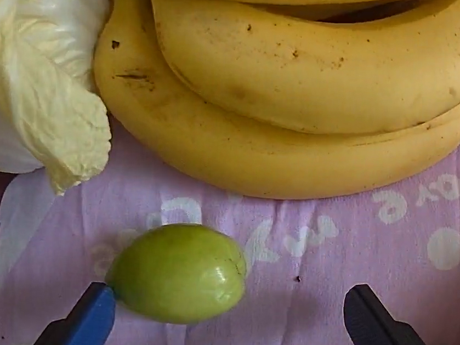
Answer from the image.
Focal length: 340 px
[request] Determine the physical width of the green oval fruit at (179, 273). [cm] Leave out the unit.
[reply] 3.7
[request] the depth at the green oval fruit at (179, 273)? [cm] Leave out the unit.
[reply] 11.1
